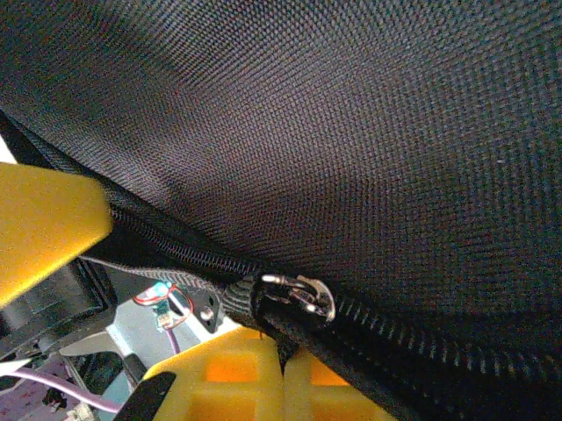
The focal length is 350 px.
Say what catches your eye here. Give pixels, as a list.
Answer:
- metal slider [299, 294]

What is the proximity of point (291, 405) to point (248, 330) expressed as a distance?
0.03 metres

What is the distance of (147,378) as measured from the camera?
0.06 m

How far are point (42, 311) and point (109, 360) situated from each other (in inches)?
134.91

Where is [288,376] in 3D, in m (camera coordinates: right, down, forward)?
(0.002, 0.031, 0.064)

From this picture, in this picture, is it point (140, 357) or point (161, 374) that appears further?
point (140, 357)

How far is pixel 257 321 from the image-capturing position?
0.08 metres

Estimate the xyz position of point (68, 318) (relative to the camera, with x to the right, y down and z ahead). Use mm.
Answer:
(-161, 83, 260)

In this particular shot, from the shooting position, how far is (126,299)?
32.1cm

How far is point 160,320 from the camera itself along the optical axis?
36.1 centimetres

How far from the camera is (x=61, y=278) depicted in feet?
0.87

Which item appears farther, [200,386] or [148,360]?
[148,360]

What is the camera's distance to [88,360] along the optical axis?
322.9 cm

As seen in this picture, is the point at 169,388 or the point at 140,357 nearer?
the point at 169,388

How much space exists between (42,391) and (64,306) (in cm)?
377.6

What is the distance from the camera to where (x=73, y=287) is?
0.886ft

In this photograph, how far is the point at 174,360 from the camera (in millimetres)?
68
